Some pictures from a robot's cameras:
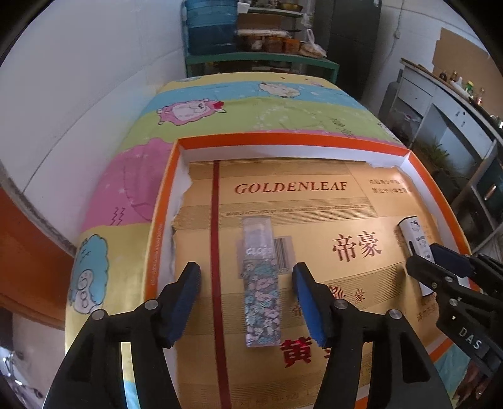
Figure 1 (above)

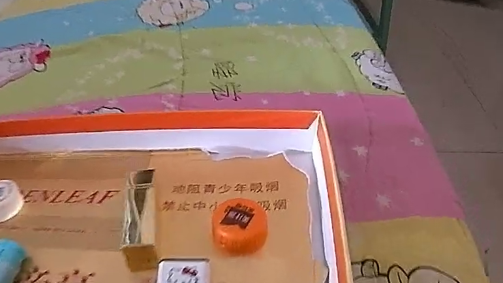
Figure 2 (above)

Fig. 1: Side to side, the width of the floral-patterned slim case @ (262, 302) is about 0.020 m.
